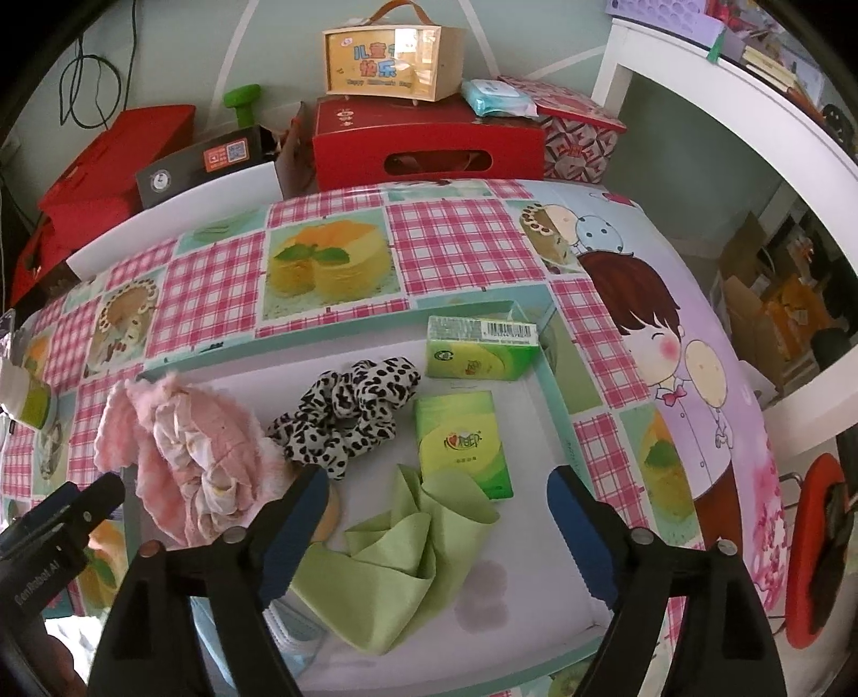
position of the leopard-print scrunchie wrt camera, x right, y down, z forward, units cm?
(-3.5, 0.9, 16.4)
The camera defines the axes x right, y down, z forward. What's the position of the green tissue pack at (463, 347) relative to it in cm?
(1.6, -1.7, 18.3)
